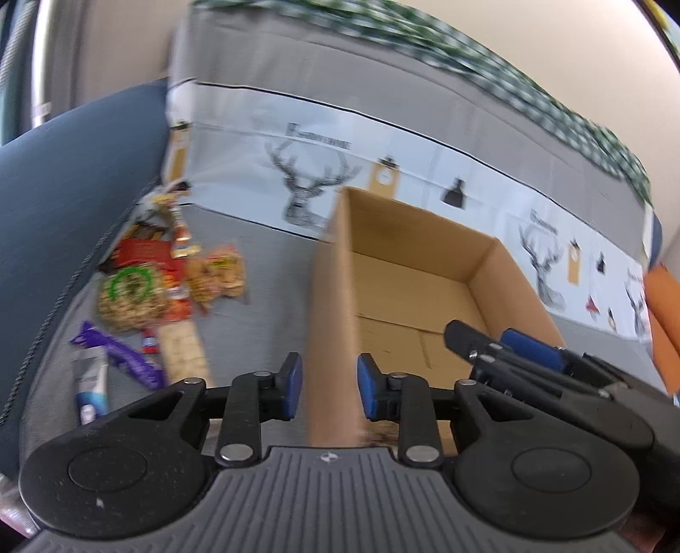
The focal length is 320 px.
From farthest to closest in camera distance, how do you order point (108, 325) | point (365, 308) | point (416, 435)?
point (365, 308)
point (108, 325)
point (416, 435)

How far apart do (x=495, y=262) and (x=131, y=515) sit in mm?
537

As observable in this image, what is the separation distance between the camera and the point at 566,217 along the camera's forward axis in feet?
2.28

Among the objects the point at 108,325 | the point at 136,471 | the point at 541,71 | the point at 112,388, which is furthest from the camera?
the point at 541,71

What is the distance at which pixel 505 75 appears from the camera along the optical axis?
1.784 ft

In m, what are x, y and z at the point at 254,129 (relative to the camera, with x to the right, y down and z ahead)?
(-0.150, -0.304, 0.563)

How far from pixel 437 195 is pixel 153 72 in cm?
79.9

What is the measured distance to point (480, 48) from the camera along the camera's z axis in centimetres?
59.9

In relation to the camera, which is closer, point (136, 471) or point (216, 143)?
point (136, 471)

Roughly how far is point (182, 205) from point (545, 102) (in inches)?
34.16

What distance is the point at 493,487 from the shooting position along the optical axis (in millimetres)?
45

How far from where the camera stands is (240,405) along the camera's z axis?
0.08 m

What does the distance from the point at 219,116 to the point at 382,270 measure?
43.4 centimetres

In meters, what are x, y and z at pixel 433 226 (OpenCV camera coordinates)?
(0.156, -0.086, 0.457)

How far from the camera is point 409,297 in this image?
451 millimetres

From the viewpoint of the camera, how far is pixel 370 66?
0.53 metres

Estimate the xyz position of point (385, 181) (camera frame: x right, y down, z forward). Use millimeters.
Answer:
(114, -213, 628)

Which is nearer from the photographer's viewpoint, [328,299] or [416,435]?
[416,435]

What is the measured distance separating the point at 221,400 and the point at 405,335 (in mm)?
328

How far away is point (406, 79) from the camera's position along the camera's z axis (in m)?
0.55

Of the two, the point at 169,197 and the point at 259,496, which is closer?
the point at 259,496

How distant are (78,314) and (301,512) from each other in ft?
1.17

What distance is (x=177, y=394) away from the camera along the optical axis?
0.09 metres
